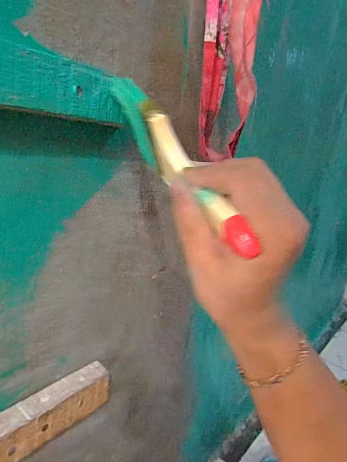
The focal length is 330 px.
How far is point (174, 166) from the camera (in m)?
0.23
